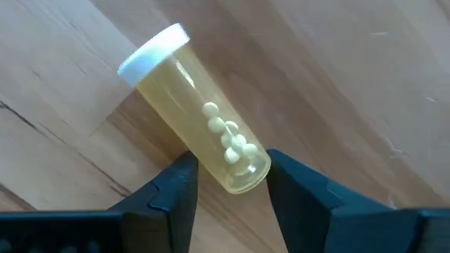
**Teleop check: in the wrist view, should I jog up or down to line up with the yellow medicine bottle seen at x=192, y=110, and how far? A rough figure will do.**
3 cm up

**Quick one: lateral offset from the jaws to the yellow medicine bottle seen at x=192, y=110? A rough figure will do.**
2 cm left

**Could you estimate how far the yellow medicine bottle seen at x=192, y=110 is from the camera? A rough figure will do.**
9 cm

